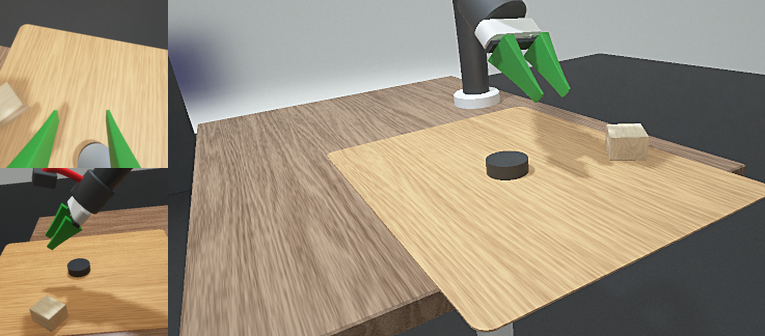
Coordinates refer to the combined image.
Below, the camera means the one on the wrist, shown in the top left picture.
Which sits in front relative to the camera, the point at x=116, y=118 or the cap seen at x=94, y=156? The cap seen at x=94, y=156, I think.
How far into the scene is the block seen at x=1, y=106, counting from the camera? I'd estimate 18.2 cm.
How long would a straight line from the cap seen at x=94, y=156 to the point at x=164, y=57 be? Roughly 22.2 cm.
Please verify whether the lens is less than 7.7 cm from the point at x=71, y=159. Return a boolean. False
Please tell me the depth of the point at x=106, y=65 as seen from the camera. I'd say 24.2 cm.
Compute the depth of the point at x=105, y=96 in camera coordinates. Approximately 22.3 cm.
